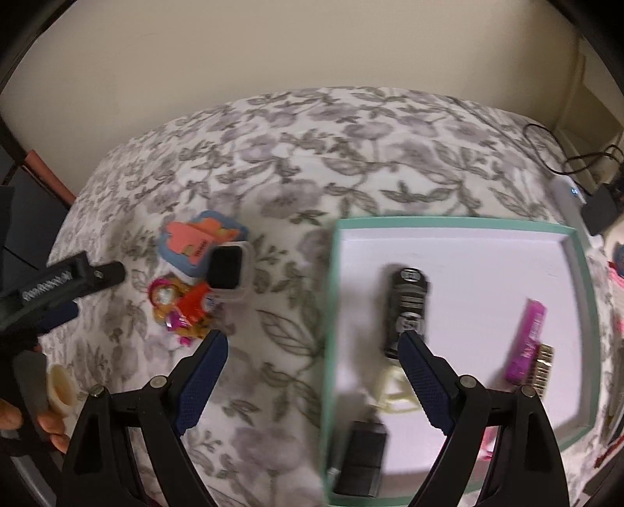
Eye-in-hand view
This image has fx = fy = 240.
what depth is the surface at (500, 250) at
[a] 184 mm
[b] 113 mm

a

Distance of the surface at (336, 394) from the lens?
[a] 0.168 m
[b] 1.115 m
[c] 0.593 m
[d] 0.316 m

a

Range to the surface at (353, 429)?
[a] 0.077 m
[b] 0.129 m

b

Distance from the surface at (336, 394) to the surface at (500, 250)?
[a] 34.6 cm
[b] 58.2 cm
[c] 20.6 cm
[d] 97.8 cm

c

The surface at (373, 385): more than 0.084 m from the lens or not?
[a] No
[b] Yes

b

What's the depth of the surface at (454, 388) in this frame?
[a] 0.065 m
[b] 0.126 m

a

